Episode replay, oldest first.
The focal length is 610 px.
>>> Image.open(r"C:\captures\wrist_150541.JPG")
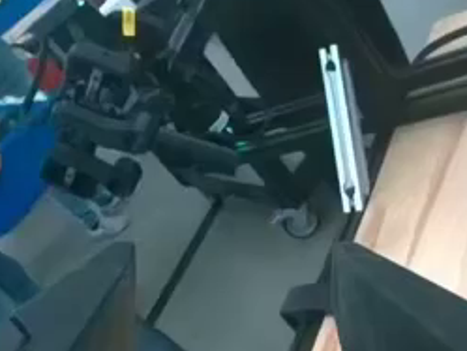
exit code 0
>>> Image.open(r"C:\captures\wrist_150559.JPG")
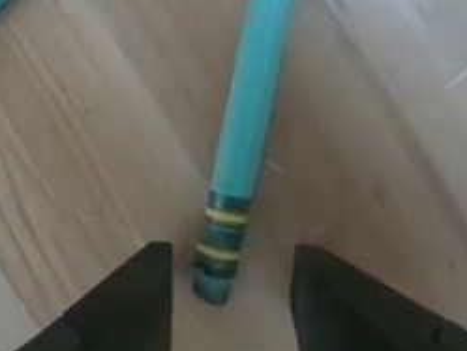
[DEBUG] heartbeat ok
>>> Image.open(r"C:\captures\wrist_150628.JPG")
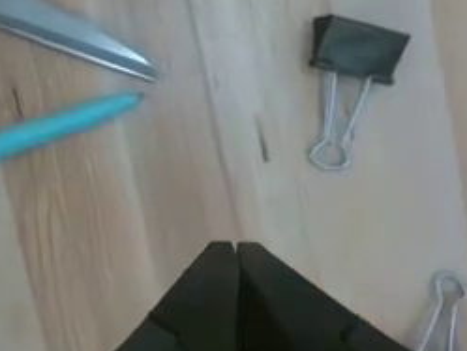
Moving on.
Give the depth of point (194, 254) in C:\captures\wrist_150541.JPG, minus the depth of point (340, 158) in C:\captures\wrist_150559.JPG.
214.3 cm

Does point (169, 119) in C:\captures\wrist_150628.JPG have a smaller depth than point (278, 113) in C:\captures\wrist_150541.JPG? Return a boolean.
True

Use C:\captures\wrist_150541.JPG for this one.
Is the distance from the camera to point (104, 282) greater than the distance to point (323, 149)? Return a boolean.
False

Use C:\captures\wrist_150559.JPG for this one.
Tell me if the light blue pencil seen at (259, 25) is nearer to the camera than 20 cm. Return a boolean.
True

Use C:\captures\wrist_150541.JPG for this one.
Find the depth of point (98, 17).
Approx. 60.9 cm

